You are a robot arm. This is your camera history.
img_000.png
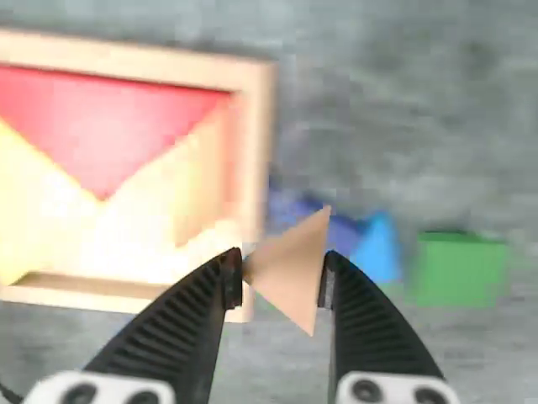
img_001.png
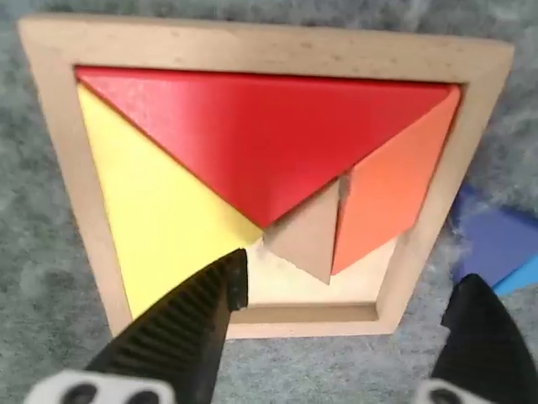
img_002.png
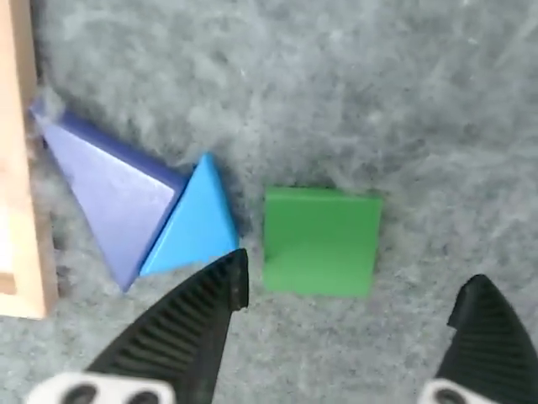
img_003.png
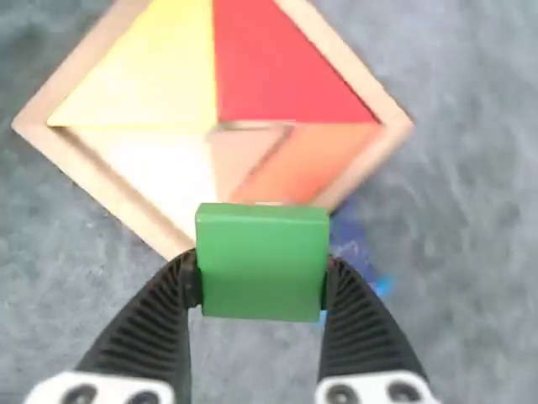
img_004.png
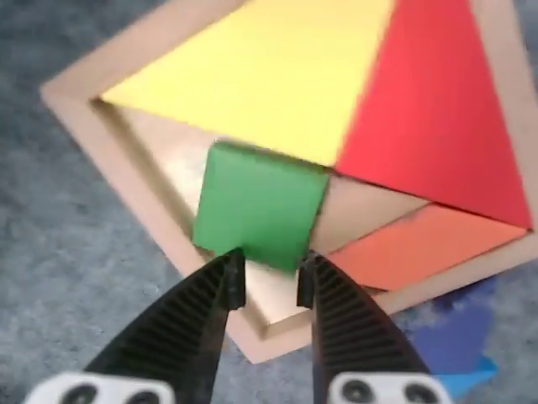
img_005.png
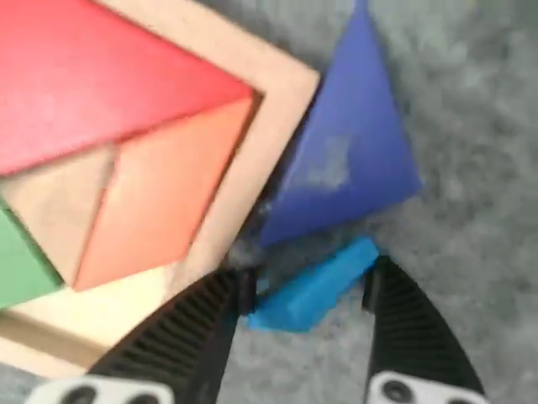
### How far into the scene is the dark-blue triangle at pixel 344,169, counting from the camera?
101 mm

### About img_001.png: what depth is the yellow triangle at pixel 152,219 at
121 mm

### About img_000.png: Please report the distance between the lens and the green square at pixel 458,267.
168 mm

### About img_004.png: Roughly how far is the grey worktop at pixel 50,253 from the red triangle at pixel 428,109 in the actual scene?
132 mm

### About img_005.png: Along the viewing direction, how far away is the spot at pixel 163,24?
86 mm

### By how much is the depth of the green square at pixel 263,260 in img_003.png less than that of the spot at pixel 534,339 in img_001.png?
81 mm

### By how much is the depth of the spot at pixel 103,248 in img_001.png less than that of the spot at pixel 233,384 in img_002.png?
37 mm

